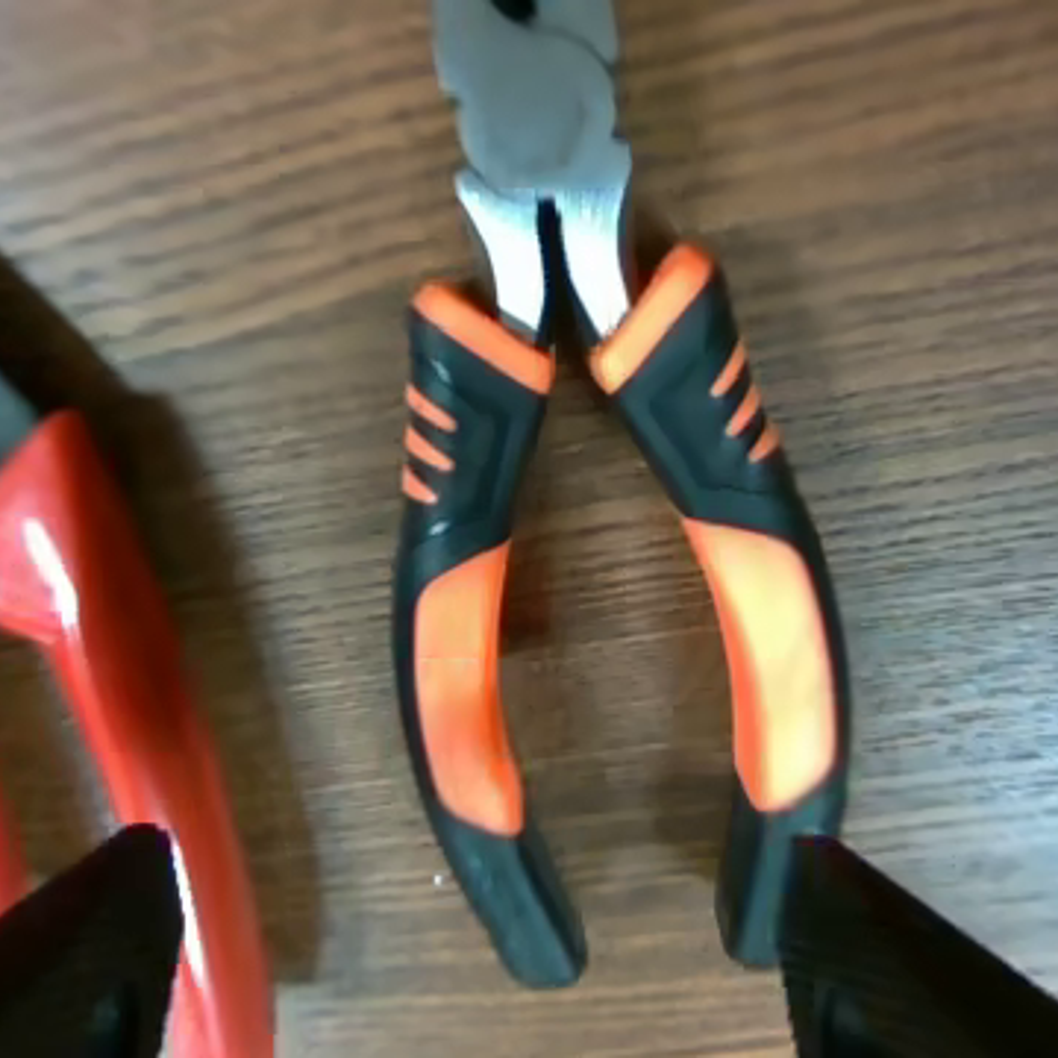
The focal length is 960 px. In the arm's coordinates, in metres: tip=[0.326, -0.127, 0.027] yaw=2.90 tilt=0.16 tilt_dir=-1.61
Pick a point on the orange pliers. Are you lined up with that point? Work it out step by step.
Orange pliers: pixel (465, 618)
Going straight down, the gripper lands at: (481, 771)
Gap right in the picture ≈ -0.003 m
Gap up in the picture ≈ 0.020 m
Picture right, in the arm's axes = (cos(yaw), sin(yaw)) = (cos(2.90), sin(2.90)) = (-0.971, 0.239)
Picture up, in the arm's axes = (-sin(yaw), cos(yaw)) = (-0.239, -0.971)
Move = gap right · picture right + gap up · picture up = -0.003 · (-0.971, 0.239) + 0.020 · (-0.239, -0.971) = (-0.002, -0.020) m
Target = tip + move = (0.326, -0.127) + (-0.002, -0.020) = (0.324, -0.147) m
Distance to move = √((-0.002)² + (-0.020)²) = 0.02010 m
Lined up (within 0.02 m)? 0.02010 ≥ 0.02, so no
